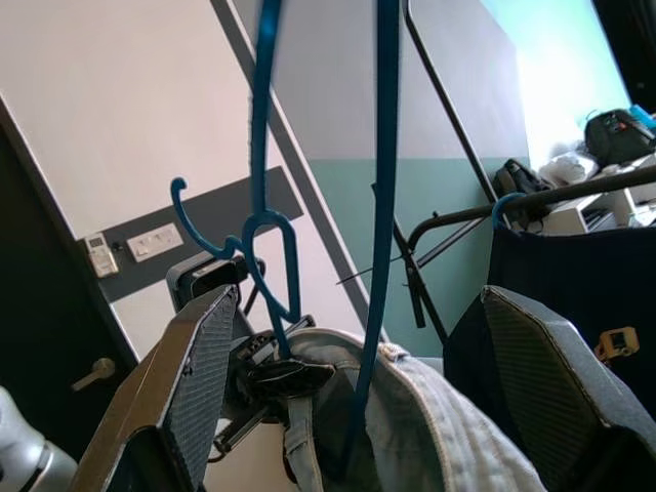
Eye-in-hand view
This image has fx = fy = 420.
Operator: How do point (28,136) and point (527,300) compare, which is closer to the camera?
Robot: point (527,300)
Operator: How far into the scene is point (234,294), counting from the camera? Give it in inches.
Robot: 4.3 in
Operator: How much depth separates point (499,333) from point (113,357)? Give it in inches.
Robot: 37.0 in
Operator: How far into the scene is point (543,197), counting from the camera? Give it in inches.
Robot: 22.9 in
Operator: Estimate the distance from the camera to point (129,298). Give it in inches.
Robot: 40.6 in
Operator: Tell me the distance between point (129,298) and point (543,197). Give it in inches.
Robot: 37.1 in
